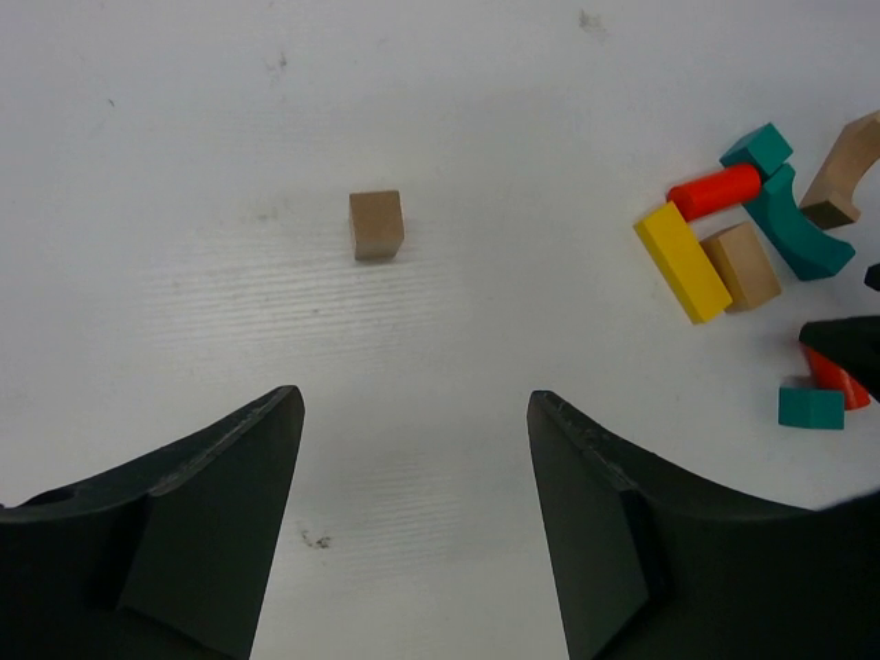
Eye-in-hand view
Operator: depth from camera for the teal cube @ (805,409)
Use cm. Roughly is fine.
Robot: About 33 cm.
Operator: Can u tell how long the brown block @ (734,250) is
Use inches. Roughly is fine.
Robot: Best guess, 2 in.
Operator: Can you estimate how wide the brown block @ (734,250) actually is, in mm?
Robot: Around 29 mm, I'd say.
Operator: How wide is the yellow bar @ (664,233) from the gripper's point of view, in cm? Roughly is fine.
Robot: About 3 cm across.
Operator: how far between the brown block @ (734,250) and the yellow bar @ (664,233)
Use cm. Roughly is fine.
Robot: Looks like 4 cm.
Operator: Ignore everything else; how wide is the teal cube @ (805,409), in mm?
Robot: Best guess: 24 mm.
